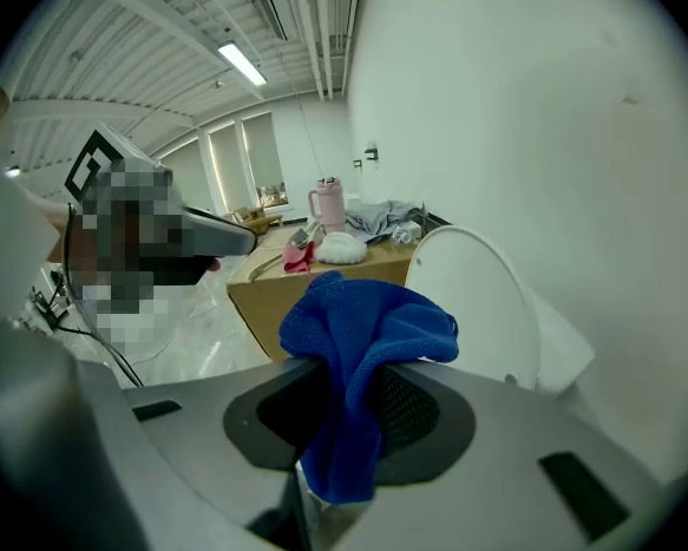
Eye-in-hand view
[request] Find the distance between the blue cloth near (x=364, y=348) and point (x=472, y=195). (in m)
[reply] 0.603 metres
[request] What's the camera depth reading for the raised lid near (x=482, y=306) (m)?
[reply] 0.196 metres
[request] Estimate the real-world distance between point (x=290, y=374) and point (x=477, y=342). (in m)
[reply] 0.247 metres
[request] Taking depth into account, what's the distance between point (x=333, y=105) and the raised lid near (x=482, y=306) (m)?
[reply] 4.637 metres
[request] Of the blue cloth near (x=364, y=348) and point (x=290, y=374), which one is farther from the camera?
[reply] the blue cloth near (x=364, y=348)
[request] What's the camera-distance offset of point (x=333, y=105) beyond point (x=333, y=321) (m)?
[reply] 2.832 metres
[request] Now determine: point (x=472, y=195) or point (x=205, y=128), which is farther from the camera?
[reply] point (x=205, y=128)
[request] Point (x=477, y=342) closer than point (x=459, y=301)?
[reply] yep
